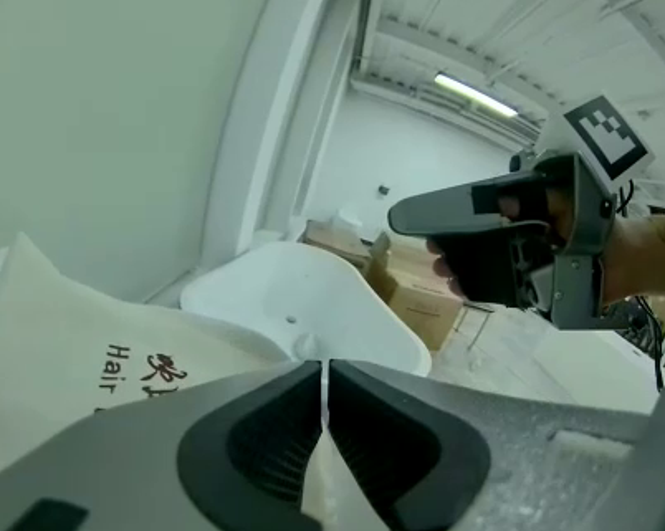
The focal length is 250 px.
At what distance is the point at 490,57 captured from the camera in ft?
6.556

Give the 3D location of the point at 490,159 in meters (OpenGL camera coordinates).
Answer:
(2.863, 1.840, -3.814)

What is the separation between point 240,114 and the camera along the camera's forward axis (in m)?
0.851

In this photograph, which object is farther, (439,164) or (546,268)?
(439,164)

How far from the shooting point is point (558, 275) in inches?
4.86

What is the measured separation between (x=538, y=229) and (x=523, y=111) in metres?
4.311

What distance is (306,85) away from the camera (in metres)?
1.641

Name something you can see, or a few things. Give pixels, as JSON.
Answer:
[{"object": "bag", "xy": [81, 356]}]

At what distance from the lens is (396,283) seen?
5.566 ft

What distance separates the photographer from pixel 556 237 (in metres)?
0.131

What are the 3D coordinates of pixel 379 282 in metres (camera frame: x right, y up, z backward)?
(0.365, -0.132, -1.934)

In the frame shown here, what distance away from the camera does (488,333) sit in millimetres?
2362

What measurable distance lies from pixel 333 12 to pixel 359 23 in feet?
2.808

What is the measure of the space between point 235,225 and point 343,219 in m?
2.879

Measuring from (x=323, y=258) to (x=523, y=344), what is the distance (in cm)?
243.5

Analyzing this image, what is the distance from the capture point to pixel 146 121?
18.08 inches

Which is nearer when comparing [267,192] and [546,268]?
[546,268]

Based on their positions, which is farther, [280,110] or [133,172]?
[280,110]
